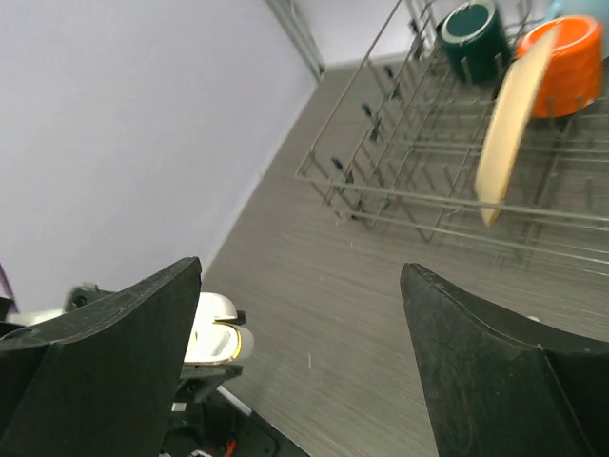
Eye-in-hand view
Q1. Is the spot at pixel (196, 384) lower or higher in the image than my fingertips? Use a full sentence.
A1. The spot at pixel (196, 384) is lower in the image.

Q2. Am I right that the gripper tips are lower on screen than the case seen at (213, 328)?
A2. No.

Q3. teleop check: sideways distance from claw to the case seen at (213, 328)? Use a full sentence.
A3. For the fingers to line up with the case seen at (213, 328), the hand should shift 5.0 cm to the left.

